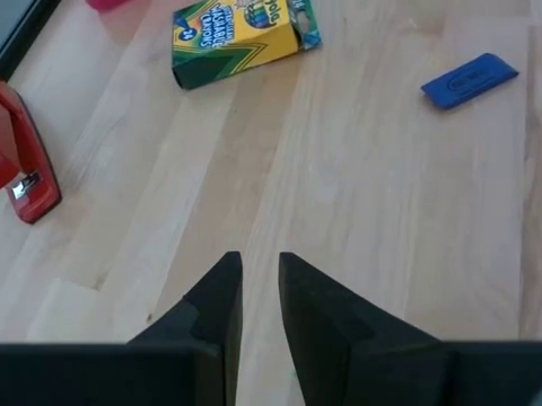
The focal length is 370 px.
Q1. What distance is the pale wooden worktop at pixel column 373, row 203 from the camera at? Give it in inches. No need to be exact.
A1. about 8 in

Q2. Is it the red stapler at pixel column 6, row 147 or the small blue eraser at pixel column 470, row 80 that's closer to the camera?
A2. the small blue eraser

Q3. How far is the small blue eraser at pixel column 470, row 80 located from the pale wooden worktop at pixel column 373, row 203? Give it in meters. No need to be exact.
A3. about 0.10 m

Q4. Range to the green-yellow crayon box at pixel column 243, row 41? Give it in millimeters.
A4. about 271 mm

